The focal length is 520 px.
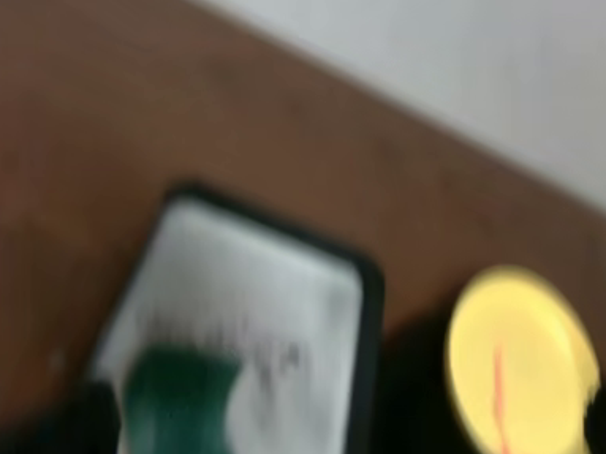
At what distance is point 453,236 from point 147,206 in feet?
1.058

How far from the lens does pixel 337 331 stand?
41.9cm

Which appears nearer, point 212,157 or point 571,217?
point 212,157

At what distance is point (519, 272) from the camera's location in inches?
22.67

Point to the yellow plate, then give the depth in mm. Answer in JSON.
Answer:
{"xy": [521, 380], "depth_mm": 465}

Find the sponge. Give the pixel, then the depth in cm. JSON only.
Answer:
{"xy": [185, 427], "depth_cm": 31.6}

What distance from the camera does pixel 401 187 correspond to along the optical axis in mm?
569

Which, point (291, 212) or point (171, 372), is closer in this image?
point (171, 372)

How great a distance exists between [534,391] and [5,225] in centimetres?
45.7

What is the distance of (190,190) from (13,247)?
13.4 cm

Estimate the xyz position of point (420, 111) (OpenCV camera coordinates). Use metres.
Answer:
(0.151, -0.148, 0.647)

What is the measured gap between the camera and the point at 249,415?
1.151 feet

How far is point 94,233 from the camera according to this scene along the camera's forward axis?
0.390 meters

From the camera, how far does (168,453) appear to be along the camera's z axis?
303mm

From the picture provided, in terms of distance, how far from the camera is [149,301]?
1.210 feet

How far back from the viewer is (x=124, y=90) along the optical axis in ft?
1.562

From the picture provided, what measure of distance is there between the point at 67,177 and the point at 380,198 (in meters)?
0.295

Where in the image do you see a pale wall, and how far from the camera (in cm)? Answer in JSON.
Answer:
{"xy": [557, 65], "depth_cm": 57.4}

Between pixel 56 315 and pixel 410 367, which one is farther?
pixel 410 367

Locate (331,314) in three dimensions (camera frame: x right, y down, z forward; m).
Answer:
(0.025, 0.072, 0.426)
